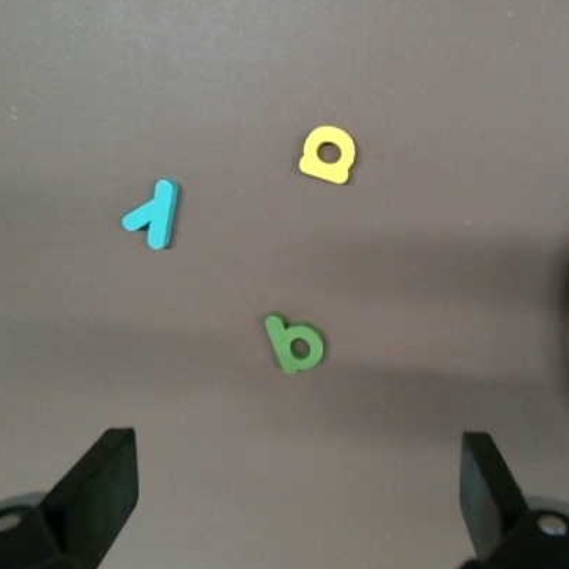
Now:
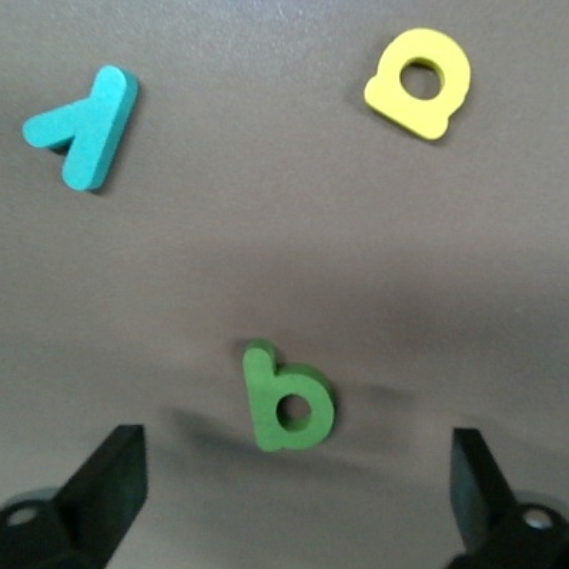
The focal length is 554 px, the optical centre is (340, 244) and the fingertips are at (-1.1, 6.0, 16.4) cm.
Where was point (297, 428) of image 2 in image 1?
[304, 357]
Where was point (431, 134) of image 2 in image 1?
[341, 180]
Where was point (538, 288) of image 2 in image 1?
[423, 252]
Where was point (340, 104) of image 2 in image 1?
[288, 174]
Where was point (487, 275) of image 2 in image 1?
[392, 251]
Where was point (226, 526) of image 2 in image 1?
[275, 421]
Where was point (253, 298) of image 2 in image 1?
[264, 289]
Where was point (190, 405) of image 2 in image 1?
[241, 356]
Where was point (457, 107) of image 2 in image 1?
[351, 163]
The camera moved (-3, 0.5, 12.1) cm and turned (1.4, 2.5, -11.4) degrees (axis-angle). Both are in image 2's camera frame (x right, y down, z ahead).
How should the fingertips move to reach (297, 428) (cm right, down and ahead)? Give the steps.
In image 1: (304, 357)
Lens distortion: small
Without the rotation = (304, 357) rotated by (-1.4, -2.5, 11.4) degrees = (256, 360)
Parallax in y = 360 - 428 = -68 px
Pixels from centre = 360 - 244 = 116 px
Depth = (focal length * move down - pixels from centre * move ahead) / parallax = (554 * 0.5 - 116 * 12.1) / (-68) = (277 - 1403.6) / (-68) = -1126.6 / (-68) = 16.6 cm
Right of the camera = (x - centre x) * depth / focal length = (297 - 340) * 16.6 / 554 = -1.3 cm
Down from the camera = (y - centre y) * depth / focal length = (428 - 244) * 16.6 / 554 = 5.5 cm
From the fingertips = (right, down, depth) - fingertips = (-1.3, 5.5, 16.6) - (-1.1, 6.0, 16.4) = (-0.2, -0.5, 0.2) cm
If I closed now, would that point be between the fingertips? yes
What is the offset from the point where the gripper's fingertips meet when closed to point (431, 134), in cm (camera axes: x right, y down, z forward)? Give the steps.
In image 1: (341, 180)
Lens distortion: small
Without the rotation = (341, 180) rotated by (-1.4, -2.5, 11.4) degrees = (328, 193)
Parallax in x = 328 - 431 = -103 px
Pixels from centre = 328 - 340 = -12 px
Depth = (focal length * move right - pixels from centre * move ahead) / parallax = (554 * (-3) - (-12) * 12.1) / (-103) = (-1662 - (-145.2)) / (-103) = -1516.8 / (-103) = 14.7 cm
Right of the camera = (x - centre x) * depth / focal length = (431 - 340) * 14.7 / 554 = 2.4 cm
Down from the camera = (y - centre y) * depth / focal length = (134 - 244) * 14.7 / 554 = -2.9 cm
From the fingertips = (right, down, depth) - fingertips = (2.4, -2.9, 14.7) - (-1.1, 6.0, 16.4) = (3.5, -8.9, -1.7) cm
If I closed now, would that point be between the fingertips? no
